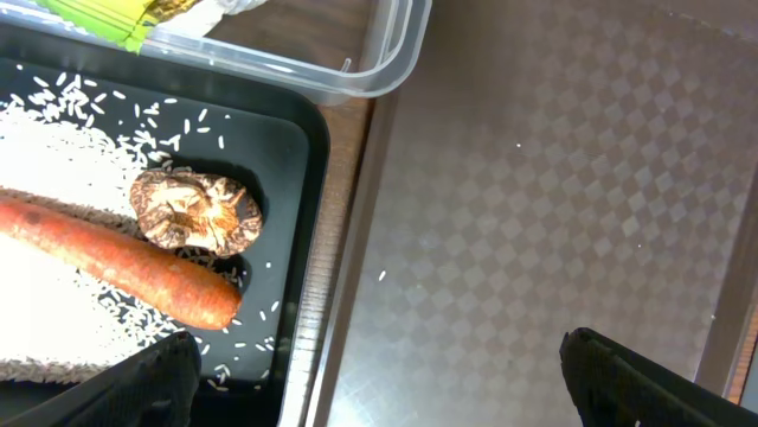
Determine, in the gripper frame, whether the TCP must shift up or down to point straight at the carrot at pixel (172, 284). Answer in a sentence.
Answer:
For pointing at the carrot at pixel (172, 284), the required vertical shift in the gripper frame is down.
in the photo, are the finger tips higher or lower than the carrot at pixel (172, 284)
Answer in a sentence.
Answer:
The finger tips are lower in the photo.
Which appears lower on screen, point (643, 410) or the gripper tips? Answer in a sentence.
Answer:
In the frame, point (643, 410) appears lower than the gripper tips.
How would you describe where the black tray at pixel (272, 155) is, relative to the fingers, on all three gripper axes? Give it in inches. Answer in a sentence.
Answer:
Expressed in the hand's own frame, the displacement to the black tray is 2.4 inches to the left, 0.2 inches up and 5.5 inches forward.
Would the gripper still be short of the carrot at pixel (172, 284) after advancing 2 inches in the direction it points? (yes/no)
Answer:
yes
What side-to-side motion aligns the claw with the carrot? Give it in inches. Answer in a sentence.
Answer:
Compared with the fingertips, the carrot sits off to the side by 4.0 inches to the left.
